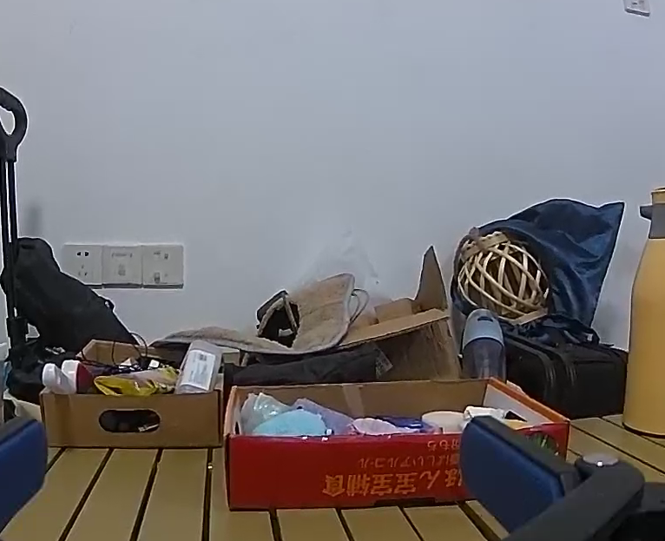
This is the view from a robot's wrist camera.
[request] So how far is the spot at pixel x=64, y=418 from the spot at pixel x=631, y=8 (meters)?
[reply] 1.63
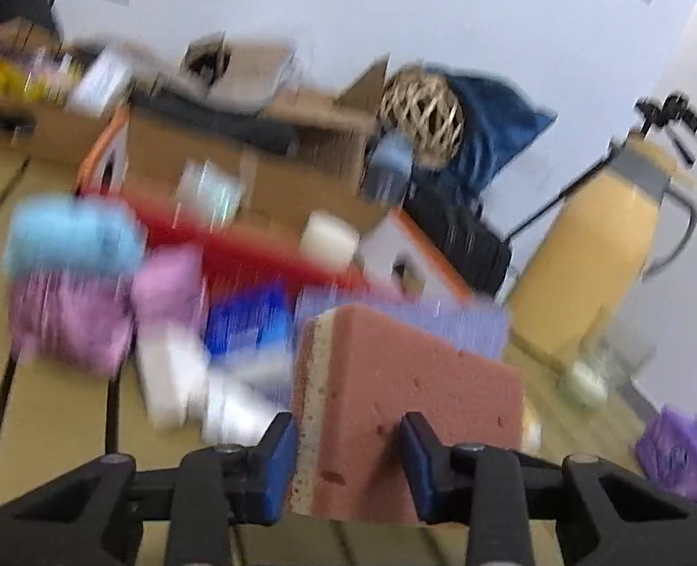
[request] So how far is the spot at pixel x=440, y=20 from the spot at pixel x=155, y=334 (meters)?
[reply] 1.09
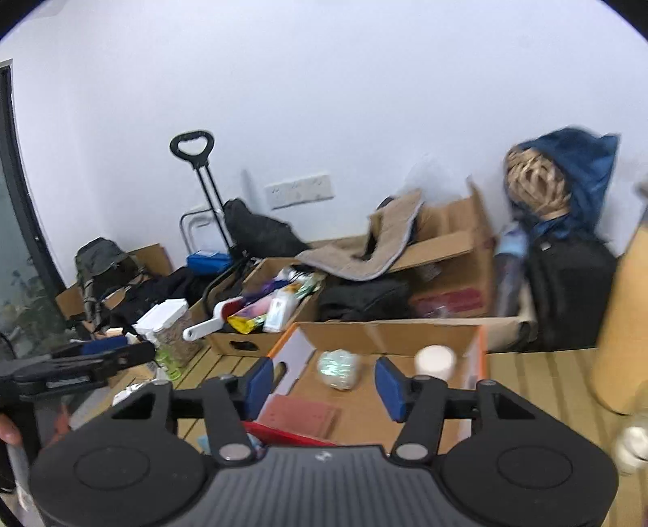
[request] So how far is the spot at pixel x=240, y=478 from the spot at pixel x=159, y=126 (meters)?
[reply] 1.45
